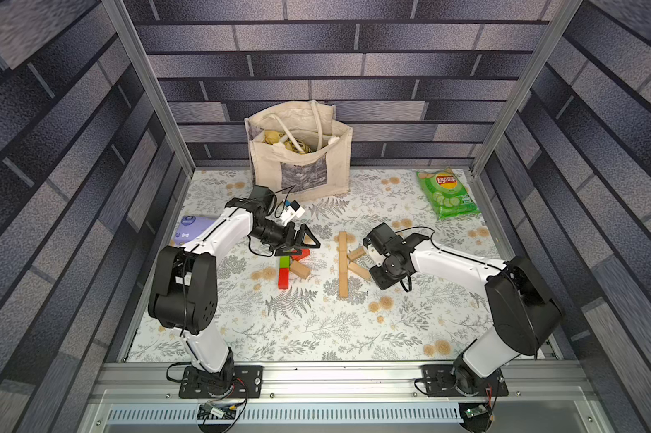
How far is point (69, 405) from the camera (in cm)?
67.3
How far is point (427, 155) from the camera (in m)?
1.241
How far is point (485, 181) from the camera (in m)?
1.225
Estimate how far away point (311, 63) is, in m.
0.944
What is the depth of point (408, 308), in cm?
87.8
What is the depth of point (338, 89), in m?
1.012
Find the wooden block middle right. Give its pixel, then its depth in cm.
(344, 277), 93.0 cm
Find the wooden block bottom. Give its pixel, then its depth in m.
(342, 261), 0.966 m
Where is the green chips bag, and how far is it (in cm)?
(444, 190), 107.9 cm
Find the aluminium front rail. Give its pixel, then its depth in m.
(365, 382), 0.770 m
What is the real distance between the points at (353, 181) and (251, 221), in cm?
61.8
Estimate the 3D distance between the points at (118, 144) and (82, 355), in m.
0.535
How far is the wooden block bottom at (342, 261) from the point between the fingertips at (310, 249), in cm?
16.9
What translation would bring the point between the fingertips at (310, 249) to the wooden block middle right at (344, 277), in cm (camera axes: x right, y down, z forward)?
10.3, 10.1, 8.4
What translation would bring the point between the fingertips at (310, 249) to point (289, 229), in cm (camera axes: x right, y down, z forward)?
-5.3, -6.5, -6.9
